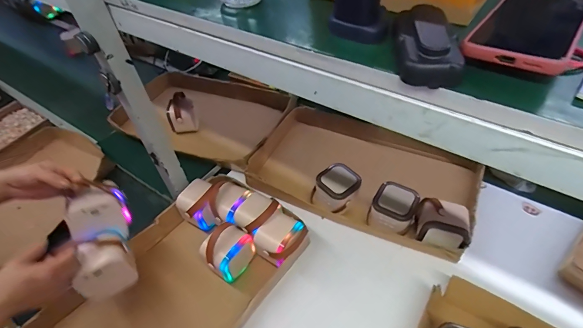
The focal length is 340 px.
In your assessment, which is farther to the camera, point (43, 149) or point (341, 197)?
point (43, 149)

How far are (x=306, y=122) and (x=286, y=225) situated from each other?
0.394 meters

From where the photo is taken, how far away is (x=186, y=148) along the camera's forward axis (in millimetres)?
1041

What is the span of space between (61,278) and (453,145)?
54.2 centimetres

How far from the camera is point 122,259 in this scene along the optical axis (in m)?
0.558

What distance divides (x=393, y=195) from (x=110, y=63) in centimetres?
58.8

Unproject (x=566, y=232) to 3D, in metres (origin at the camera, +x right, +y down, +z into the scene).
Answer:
(0.570, 0.141, 0.709)

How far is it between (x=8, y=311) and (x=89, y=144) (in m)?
0.584

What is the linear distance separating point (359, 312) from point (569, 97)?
0.516m

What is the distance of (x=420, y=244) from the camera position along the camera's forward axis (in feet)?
2.305

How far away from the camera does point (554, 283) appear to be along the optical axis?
64.2 centimetres

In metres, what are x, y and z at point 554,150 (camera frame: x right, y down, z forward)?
(0.199, -0.010, 0.260)

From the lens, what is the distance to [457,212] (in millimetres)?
672

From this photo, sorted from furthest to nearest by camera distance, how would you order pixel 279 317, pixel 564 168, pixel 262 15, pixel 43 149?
1. pixel 43 149
2. pixel 279 317
3. pixel 262 15
4. pixel 564 168

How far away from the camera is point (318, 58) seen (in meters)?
0.349

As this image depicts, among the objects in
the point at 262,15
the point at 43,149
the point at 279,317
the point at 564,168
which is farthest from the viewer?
the point at 43,149

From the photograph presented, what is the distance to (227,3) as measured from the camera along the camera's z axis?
1.440 ft

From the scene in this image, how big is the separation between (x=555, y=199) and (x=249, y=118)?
0.818 metres

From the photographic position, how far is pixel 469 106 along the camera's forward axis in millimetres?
279

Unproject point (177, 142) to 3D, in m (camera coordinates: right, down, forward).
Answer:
(-0.341, -0.063, 1.027)

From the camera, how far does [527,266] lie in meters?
0.669

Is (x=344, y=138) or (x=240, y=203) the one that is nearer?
(x=240, y=203)

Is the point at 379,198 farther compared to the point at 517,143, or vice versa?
the point at 379,198
